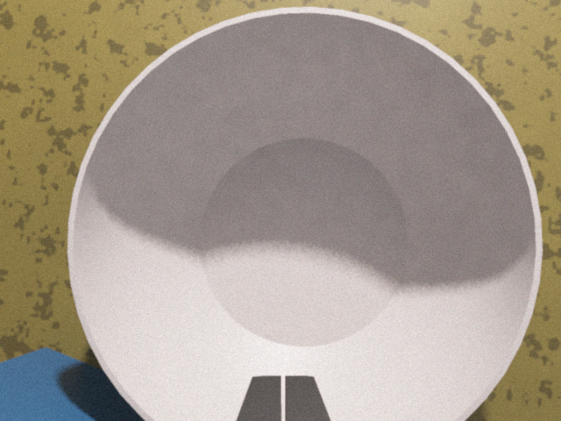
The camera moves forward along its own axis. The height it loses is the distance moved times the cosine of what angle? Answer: 6°
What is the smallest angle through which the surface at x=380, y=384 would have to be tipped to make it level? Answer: 50°
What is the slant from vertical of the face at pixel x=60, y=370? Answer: 0°
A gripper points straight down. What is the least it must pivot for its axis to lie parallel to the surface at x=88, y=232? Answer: 5°
